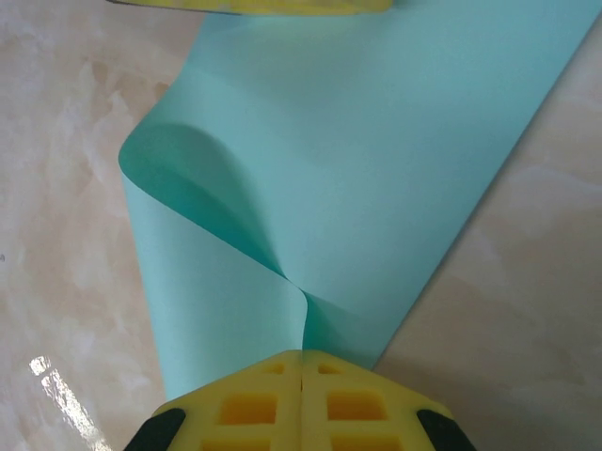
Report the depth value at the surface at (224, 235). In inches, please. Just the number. 4.2
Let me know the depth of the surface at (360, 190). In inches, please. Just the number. 3.5
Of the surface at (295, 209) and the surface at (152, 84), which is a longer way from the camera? surface at (152, 84)
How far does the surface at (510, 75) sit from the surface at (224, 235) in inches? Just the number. 3.1
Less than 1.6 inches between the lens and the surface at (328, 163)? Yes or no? No.
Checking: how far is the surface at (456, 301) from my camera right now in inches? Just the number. 3.2
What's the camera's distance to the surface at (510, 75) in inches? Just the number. 3.0
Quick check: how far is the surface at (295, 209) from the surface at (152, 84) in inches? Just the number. 2.8
